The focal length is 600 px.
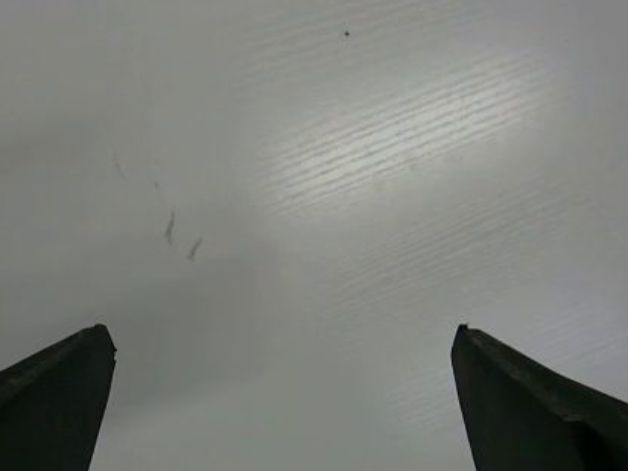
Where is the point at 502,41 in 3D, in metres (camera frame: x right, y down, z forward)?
(0.104, -0.107, 0.335)

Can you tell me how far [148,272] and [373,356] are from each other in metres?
0.134

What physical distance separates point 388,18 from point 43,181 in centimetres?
19.9

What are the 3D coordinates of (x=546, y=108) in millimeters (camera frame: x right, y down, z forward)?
(132, -72, 344)

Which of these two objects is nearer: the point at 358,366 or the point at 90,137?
the point at 90,137

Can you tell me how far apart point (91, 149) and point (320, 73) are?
12.4 centimetres

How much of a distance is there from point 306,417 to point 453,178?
0.159 meters

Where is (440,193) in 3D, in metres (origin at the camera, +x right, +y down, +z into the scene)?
(0.071, -0.023, 0.338)

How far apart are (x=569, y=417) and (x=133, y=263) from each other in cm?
26.2

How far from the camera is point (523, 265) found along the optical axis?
13.81 inches

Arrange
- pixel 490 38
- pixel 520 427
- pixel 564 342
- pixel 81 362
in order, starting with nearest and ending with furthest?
1. pixel 520 427
2. pixel 81 362
3. pixel 490 38
4. pixel 564 342

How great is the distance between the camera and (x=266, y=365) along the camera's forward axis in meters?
0.330

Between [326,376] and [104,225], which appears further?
[326,376]

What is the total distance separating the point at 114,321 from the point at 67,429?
0.659 ft

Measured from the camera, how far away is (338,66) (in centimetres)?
32.1

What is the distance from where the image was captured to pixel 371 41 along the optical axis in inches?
12.71

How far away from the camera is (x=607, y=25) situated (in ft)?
1.134

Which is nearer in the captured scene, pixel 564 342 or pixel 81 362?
pixel 81 362

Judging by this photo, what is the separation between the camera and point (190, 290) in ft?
1.045

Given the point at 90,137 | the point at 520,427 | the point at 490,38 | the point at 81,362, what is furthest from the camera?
the point at 490,38

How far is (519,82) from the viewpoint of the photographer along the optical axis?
339mm

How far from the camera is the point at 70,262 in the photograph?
30.6cm

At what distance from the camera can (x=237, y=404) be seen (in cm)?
32.9
